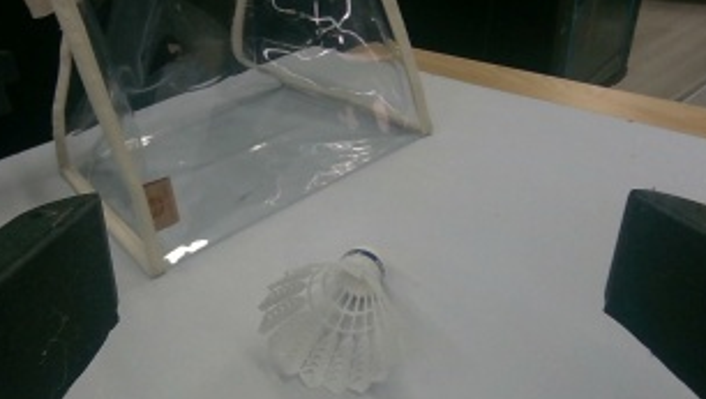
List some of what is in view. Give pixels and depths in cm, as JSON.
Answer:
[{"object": "shuttlecock", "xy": [333, 328], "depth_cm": 25.6}]

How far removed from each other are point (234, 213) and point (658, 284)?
0.305 meters

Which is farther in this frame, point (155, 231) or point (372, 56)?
point (372, 56)

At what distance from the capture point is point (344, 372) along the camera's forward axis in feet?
0.768

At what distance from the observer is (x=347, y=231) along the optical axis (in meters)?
0.326

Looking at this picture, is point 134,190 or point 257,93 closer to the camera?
point 134,190

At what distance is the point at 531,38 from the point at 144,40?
4.430 ft

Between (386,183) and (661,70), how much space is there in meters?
2.320

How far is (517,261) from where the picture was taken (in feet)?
0.945

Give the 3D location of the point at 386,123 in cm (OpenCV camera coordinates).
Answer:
(2.9, -6.6, 44.5)

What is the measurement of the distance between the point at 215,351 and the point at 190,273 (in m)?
0.069

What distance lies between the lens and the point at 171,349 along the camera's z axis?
25.5 cm

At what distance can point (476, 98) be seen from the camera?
0.473 meters

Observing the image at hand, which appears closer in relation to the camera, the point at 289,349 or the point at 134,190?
the point at 289,349

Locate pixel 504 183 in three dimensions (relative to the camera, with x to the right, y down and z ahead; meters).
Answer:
(0.104, -0.011, 0.355)

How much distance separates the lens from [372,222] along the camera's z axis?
0.331m

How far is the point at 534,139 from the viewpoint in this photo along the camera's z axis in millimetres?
401

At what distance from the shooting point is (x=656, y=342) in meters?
0.083
